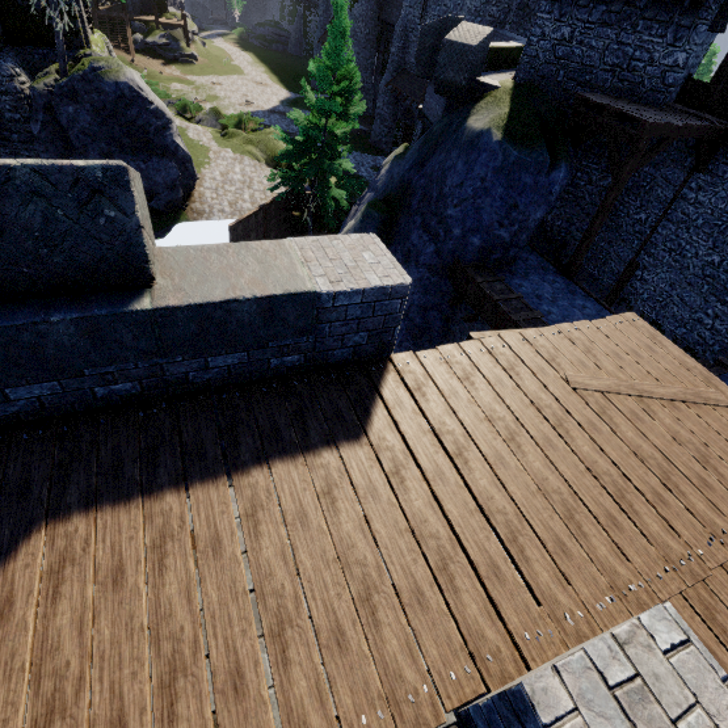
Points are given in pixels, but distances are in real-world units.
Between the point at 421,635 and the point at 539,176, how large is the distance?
14397 mm

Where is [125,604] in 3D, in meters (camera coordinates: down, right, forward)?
(1.55, -1.54, 2.71)

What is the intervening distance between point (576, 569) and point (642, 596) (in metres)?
0.50

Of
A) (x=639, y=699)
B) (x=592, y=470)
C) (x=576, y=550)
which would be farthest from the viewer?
(x=592, y=470)

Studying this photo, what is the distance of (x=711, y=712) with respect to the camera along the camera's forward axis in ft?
6.26

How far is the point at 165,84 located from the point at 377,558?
178ft

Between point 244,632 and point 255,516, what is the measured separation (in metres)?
0.78

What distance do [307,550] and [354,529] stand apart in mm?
395

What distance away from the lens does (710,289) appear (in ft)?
46.2

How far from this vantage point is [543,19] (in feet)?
46.0

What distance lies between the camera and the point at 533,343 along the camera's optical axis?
5341 millimetres

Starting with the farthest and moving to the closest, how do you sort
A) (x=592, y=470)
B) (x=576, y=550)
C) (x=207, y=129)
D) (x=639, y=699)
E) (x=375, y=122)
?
(x=375, y=122) → (x=207, y=129) → (x=592, y=470) → (x=576, y=550) → (x=639, y=699)

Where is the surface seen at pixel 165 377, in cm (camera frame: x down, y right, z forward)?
(12, -179, 378)

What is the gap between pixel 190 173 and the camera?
73.2ft

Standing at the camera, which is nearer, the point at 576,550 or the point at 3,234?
the point at 3,234

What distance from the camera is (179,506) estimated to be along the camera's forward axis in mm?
3203

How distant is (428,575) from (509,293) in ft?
40.0

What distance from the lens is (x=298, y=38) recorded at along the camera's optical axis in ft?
213

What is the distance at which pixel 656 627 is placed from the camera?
7.01ft

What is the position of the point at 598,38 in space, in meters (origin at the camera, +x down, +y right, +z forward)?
(-10.41, 7.51, 13.44)

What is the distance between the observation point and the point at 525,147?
1360 cm

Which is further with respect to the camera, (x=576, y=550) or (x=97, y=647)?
(x=576, y=550)

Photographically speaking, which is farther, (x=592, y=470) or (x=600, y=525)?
(x=592, y=470)
